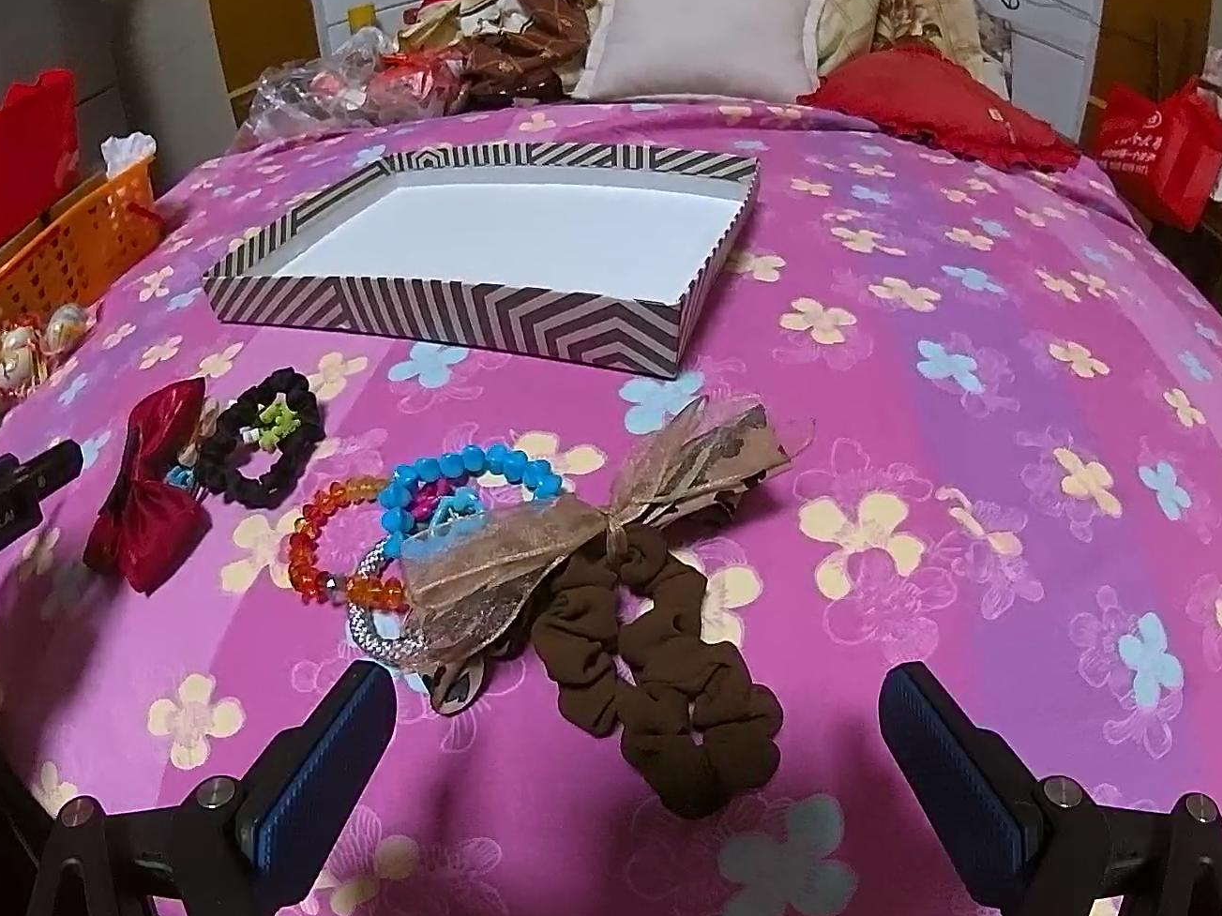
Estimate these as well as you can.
<question>If we want the red satin bow and the brown scrunchie at (688, 690) less likely to touch, which way should the brown scrunchie at (688, 690) be nudged sideways in the picture, left or right?
a) left
b) right</question>
<answer>b</answer>
<question>From the camera's view, is the claim 'the brown scrunchie at (688, 690) is not left of the black scrunchie at (266, 491)' mistaken?
a) no
b) yes</question>
<answer>a</answer>
